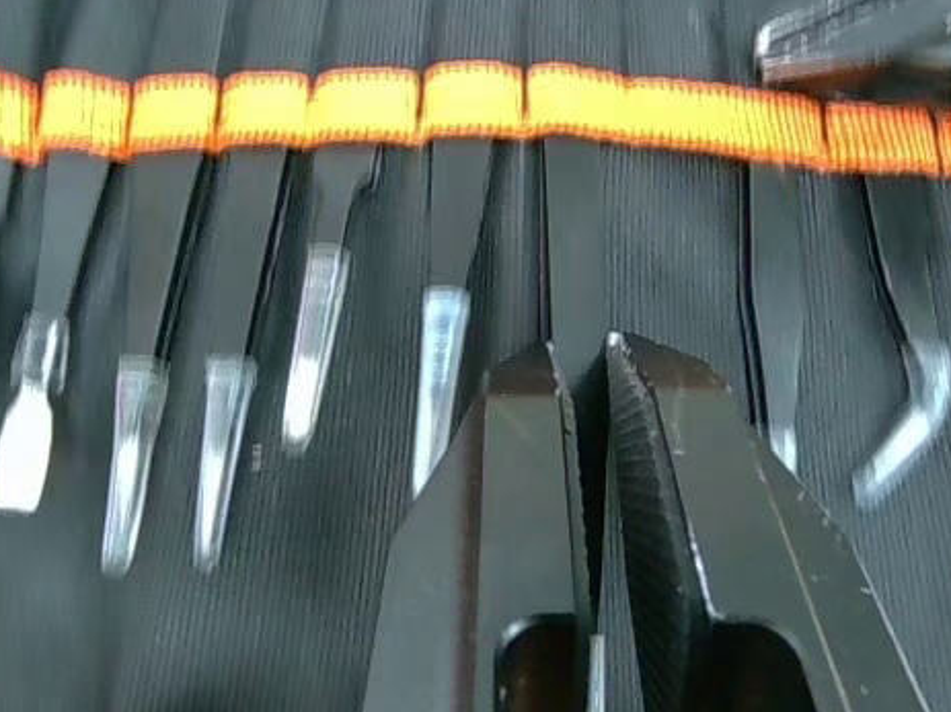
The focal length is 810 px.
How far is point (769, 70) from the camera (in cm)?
11.7
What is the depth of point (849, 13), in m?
0.115
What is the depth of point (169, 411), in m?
0.107
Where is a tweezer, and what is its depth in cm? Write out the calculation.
Pixel: (344, 173)
Edge pixels: (288, 448), (348, 147)
Apparent size = sqrt((348 - 288)**2 + (448 - 147)**2) = 307 px
Real size ~ 4.2 cm
Depth = focal length * real size / apparent size = 810 * 4.2 / 307 = 11.1 cm
